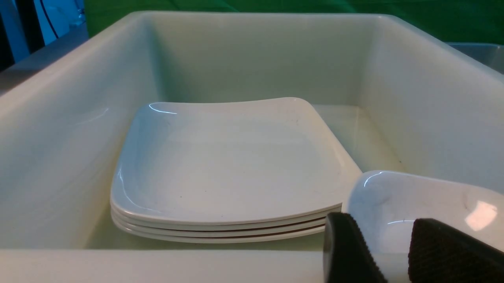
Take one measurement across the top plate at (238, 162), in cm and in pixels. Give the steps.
True size ≈ 23.3 cm
Opposite edges: (117, 166), (350, 157)
Size in the image = √((350 − 117)² + (166 − 157)²) = 233 px
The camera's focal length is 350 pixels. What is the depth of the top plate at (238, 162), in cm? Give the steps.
Distance = focal length × true size ÷ size in the image = 350 × 23.3 ÷ 233 = 35.0 cm
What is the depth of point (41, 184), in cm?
26.1
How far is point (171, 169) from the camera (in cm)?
36.8
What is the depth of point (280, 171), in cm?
36.7
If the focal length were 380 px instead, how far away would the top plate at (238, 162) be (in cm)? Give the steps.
Distance = focal length × true size ÷ size in the image = 380 × 23.3 ÷ 233 = 38.0 cm
